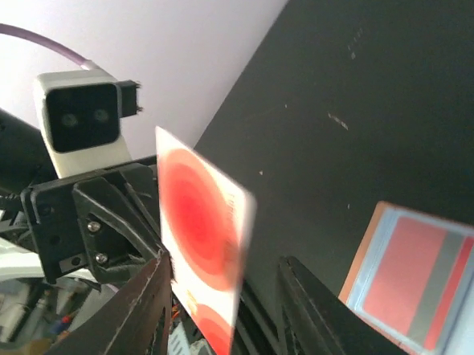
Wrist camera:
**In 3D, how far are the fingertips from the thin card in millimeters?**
20 mm

